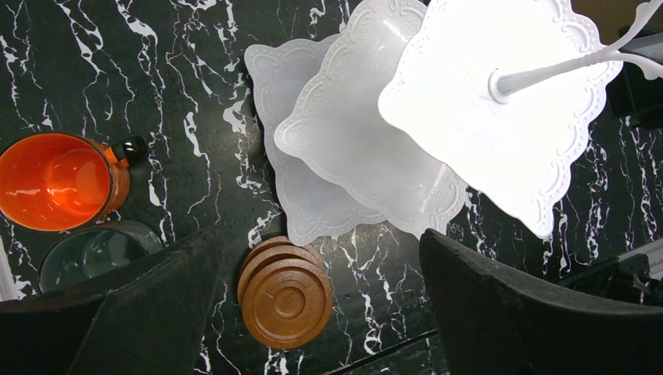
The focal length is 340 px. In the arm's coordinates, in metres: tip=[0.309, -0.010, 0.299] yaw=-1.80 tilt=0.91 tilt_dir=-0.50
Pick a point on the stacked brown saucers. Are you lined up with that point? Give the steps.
Stacked brown saucers: at (285, 293)
Where the gripper would land if lowered straight down: (248, 202)
Gap right in the picture ≈ 0.041 m
Gap up in the picture ≈ -0.109 m
Picture right, in the arm's axes = (cos(yaw), sin(yaw)) = (cos(-1.80), sin(-1.80)) = (-0.227, -0.974)
Picture up, in the arm's axes = (-sin(yaw), cos(yaw)) = (0.974, -0.227)
Move = gap right × picture right + gap up × picture up = 0.041 × (-0.227, -0.974) + (-0.109) × (0.974, -0.227) = (-0.115, -0.015) m
Target = tip + move = (0.309, -0.010) + (-0.115, -0.015) = (0.194, -0.025) m
Distance to move = √((-0.115)² + (-0.015)²) = 0.116 m
Lined up (within 0.02 m)? 0.116 ≥ 0.02, so no
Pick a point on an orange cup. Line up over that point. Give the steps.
Orange cup: at (59, 180)
Where the gripper would land if lowered straight down: (248, 202)
Gap right in the picture ≈ -0.195 m
Gap up in the picture ≈ 0.024 m
Picture right, in the arm's axes = (cos(yaw), sin(yaw)) = (cos(-1.80), sin(-1.80)) = (-0.227, -0.974)
Picture up, in the arm's axes = (-sin(yaw), cos(yaw)) = (0.974, -0.227)
Move = gap right × picture right + gap up × picture up = -0.195 × (-0.227, -0.974) + 0.024 × (0.974, -0.227) = (0.068, 0.184) m
Target = tip + move = (0.309, -0.010) + (0.068, 0.184) = (0.377, 0.174) m
Distance to move = √(0.068² + 0.184²) = 0.196 m
Lined up to begin with (within 0.02 m)? 0.196 ≥ 0.02, so no
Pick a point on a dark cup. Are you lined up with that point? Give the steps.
Dark cup: at (94, 250)
Where the gripper would land if lowered straight down: (248, 202)
Gap right in the picture ≈ -0.165 m
Gap up in the picture ≈ -0.051 m
Picture right, in the arm's axes = (cos(yaw), sin(yaw)) = (cos(-1.80), sin(-1.80)) = (-0.227, -0.974)
Picture up, in the arm's axes = (-sin(yaw), cos(yaw)) = (0.974, -0.227)
Move = gap right × picture right + gap up × picture up = -0.165 × (-0.227, -0.974) + (-0.051) × (0.974, -0.227) = (-0.012, 0.172) m
Target = tip + move = (0.309, -0.010) + (-0.012, 0.172) = (0.297, 0.162) m
Distance to move = √((-0.012)² + 0.172²) = 0.172 m
Lined up (within 0.02 m)? 0.172 ≥ 0.02, so no
